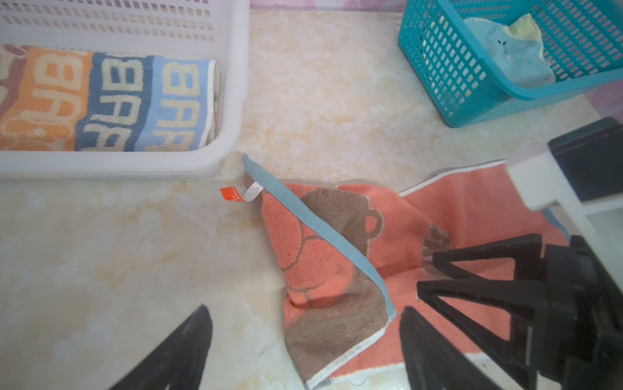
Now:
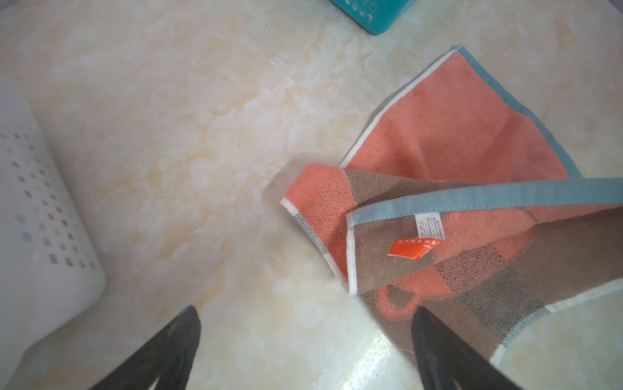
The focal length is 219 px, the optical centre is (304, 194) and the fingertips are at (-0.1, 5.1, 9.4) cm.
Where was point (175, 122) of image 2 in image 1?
[296, 110]
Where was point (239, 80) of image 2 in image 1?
[345, 107]
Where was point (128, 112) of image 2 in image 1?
[272, 91]
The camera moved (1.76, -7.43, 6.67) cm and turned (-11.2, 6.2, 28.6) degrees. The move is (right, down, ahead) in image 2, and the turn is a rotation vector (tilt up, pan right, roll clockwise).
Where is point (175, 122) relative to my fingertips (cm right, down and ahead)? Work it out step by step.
Match in image 1: (296, 110)
Lens distortion: small, but non-square pixels can throw off triangulation
Depth ≈ 21.4 cm
Right of the camera ≈ -12.6 cm
Down from the camera ≈ -6.6 cm
From the fingertips = (right, down, depth) − fingertips = (-12.6, -6.6, 21.4) − (-0.1, 5.1, 9.4) = (-12.5, -11.7, 12.0) cm
If I closed now, would that point be between the fingertips? no
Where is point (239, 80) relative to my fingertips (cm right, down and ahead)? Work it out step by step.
Match in image 1: (345, 107)
Lens distortion: small
Without the rotation = (345, 107) rotated by (11.2, -6.2, -28.6) degrees = (262, 50)
Shift in y = 50 − 80 = -30 px
Pixels from centre = 50 − 194 = -144 px
Depth = (focal length × move down − pixels from centre × move ahead) / shift = (219 × (-7.43) − (-144) × 6.67) / (-30) = (-1627.17 − (-960.48)) / (-30) = -666.69 / (-30) = 22.2 cm
Right of the camera ≈ -6.6 cm
Down from the camera ≈ -10.8 cm
From the fingertips = (right, down, depth) − fingertips = (-6.6, -10.8, 22.2) − (-0.1, 5.1, 9.4) = (-6.5, -15.9, 12.8) cm
If I closed now, would that point be between the fingertips? no
